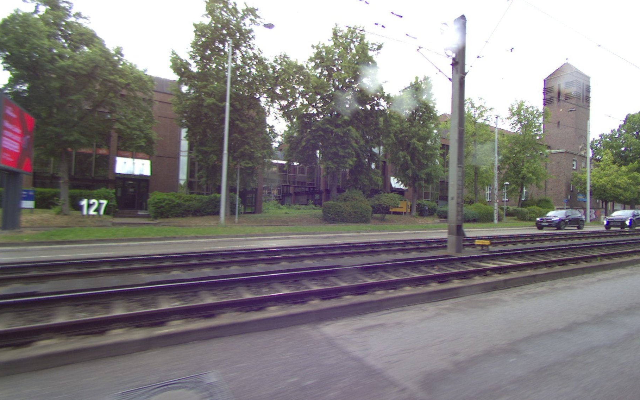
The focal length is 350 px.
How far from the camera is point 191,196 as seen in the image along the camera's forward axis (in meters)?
28.1

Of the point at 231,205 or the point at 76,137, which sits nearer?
the point at 76,137

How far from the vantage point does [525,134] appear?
136ft

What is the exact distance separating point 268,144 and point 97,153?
14148 millimetres

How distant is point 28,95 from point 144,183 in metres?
15.3

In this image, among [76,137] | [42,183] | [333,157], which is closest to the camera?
[76,137]

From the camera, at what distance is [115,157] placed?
1075 inches

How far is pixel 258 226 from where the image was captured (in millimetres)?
19569

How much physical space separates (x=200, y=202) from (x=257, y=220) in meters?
4.39

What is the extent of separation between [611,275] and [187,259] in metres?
9.84

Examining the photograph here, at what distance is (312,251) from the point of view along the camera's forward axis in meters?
9.49

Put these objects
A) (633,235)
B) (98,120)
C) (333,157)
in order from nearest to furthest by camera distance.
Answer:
(633,235), (98,120), (333,157)

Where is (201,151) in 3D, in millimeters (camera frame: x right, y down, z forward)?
(-8004, -3166, 23422)

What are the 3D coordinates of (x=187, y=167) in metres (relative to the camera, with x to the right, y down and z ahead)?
(-10.88, -2.56, 28.59)

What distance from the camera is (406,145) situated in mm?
31788

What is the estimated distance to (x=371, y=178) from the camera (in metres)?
30.4

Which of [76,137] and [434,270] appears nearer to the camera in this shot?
[434,270]

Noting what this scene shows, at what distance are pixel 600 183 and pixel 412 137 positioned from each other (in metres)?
31.3

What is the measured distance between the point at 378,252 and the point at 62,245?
1254 cm

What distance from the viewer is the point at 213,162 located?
24926 millimetres

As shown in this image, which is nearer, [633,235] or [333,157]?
[633,235]

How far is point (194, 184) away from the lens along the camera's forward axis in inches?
1138

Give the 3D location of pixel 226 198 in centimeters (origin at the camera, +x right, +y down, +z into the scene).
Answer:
(-647, -14, 2407)
